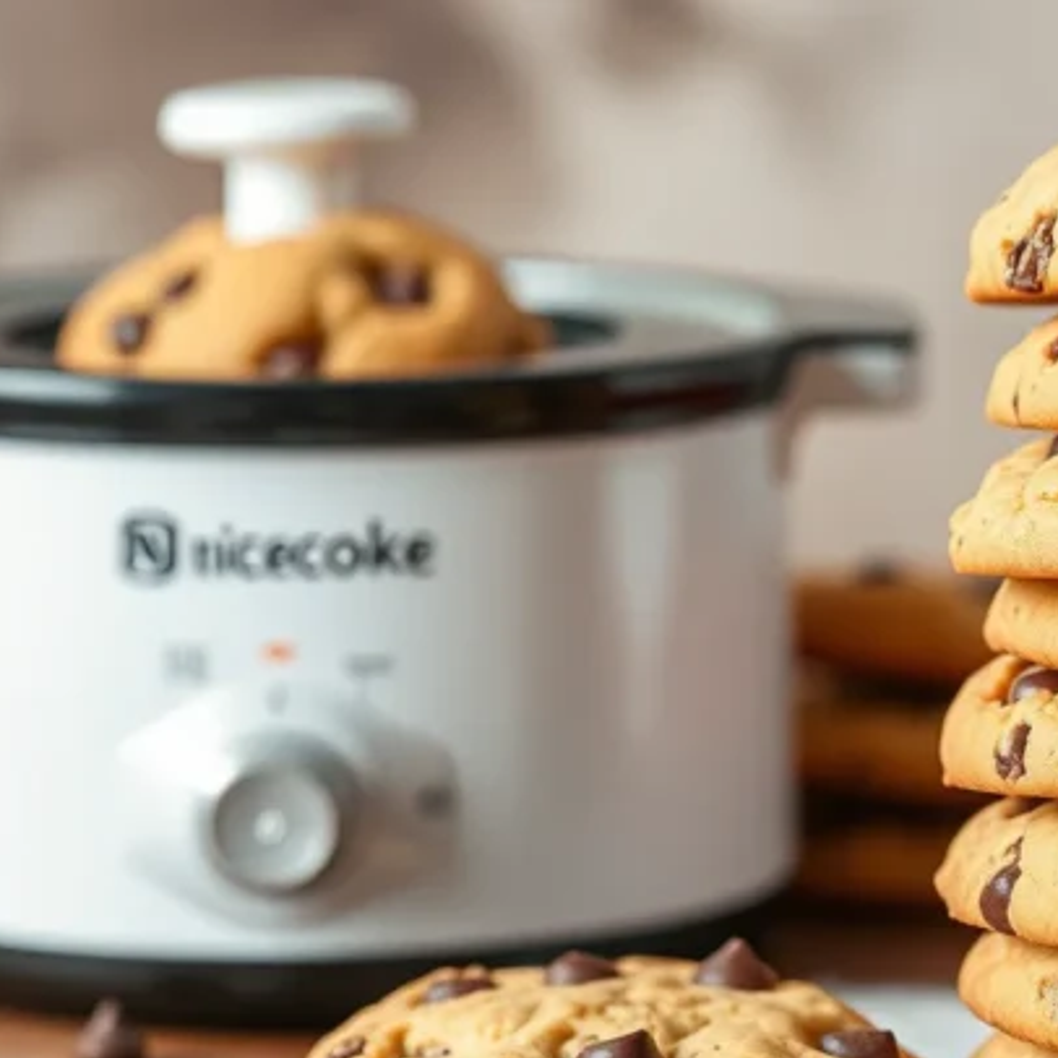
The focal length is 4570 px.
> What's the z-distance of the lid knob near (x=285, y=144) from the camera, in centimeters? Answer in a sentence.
Looking through the camera, the lid knob near (x=285, y=144) is about 68.2 cm away.
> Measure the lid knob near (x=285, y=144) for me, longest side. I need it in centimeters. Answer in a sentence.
Along its longest axis, the lid knob near (x=285, y=144) measures 3.7 cm.
